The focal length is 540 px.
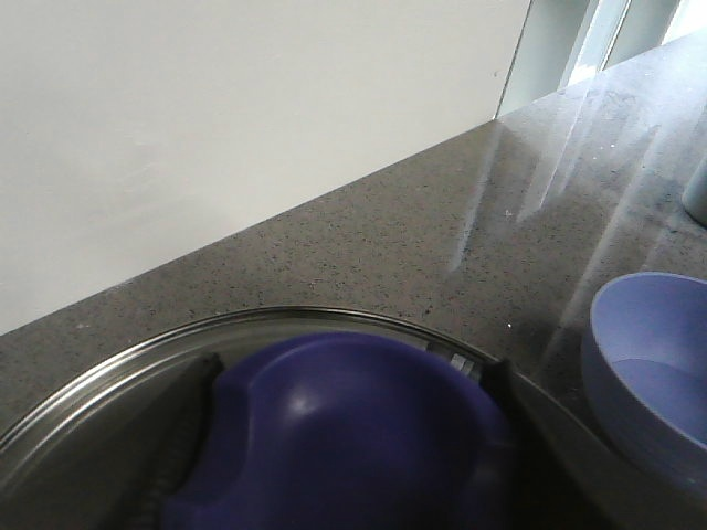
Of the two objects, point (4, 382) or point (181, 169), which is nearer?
point (4, 382)

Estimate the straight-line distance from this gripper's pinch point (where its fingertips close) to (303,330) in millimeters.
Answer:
53

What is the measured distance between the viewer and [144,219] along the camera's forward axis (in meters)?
0.370

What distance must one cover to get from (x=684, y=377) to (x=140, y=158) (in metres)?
0.381

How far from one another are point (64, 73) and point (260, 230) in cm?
20.0

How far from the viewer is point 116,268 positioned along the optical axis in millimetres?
375

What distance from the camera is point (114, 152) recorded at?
0.328m

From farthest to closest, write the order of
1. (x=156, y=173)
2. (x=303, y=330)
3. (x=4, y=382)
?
(x=156, y=173) > (x=4, y=382) > (x=303, y=330)

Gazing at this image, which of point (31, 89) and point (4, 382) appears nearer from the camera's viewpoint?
point (31, 89)

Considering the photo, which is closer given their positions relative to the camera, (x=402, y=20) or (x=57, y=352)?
(x=57, y=352)

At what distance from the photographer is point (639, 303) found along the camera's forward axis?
1.182 ft

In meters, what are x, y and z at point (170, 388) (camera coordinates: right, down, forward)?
(-0.033, 0.027, 0.100)

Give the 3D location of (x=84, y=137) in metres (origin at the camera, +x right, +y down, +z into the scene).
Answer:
(-0.152, -0.059, 0.309)

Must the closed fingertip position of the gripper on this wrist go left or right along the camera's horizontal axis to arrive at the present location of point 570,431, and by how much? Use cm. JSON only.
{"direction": "right", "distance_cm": 3.6}

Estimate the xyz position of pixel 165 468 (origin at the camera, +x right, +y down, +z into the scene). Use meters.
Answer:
(-0.033, 0.040, 0.096)

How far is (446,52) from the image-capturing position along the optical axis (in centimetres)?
54.0

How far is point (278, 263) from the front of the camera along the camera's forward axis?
0.423 m

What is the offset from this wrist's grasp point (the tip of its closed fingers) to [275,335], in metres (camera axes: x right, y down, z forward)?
(-0.023, -0.005, 0.047)

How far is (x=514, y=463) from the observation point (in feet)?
0.308

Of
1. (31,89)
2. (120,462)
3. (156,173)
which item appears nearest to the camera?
(120,462)

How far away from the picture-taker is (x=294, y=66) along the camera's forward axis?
15.75 inches

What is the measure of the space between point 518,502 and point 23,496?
0.236 ft

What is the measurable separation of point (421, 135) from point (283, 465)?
20.63 inches

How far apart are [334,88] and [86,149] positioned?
7.98 inches

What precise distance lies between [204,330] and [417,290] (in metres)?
0.274

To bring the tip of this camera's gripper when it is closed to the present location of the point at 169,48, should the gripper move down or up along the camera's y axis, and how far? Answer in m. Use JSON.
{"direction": "up", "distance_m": 0.147}

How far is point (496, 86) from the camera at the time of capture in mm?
662
